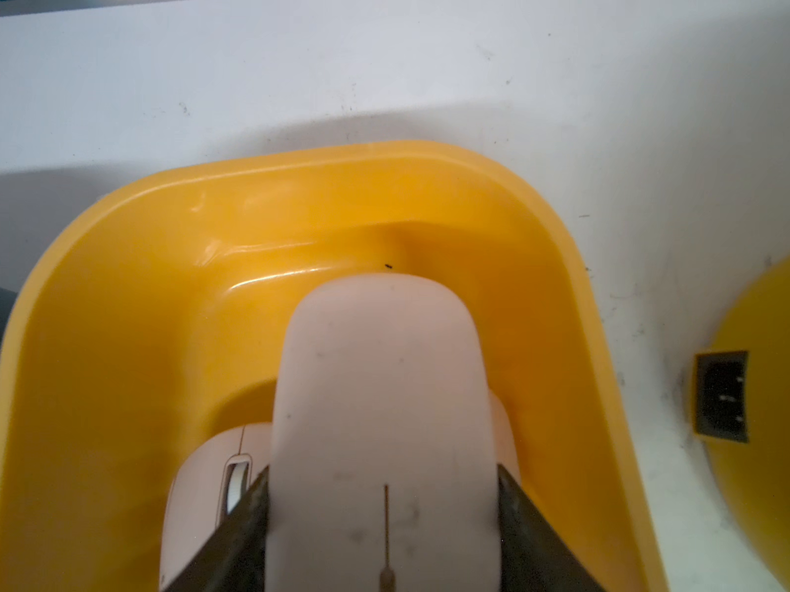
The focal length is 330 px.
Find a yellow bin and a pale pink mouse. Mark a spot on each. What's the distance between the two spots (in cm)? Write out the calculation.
Yellow bin: at (118, 308), depth ≈ 11.5 cm
Pale pink mouse: at (377, 411), depth ≈ 8.4 cm
Offset in the image plane ≈ 9.3 cm
Depth offset = 11.5 - 8.4 = 3.1 cm
Straight-line distance = sqrt(offset in the image plane^2 + depth offset^2) = sqrt(9.3^2 + 3.1^2) = 9.8 cm
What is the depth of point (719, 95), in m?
0.183
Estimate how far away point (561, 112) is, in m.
0.182
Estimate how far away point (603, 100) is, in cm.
18.4
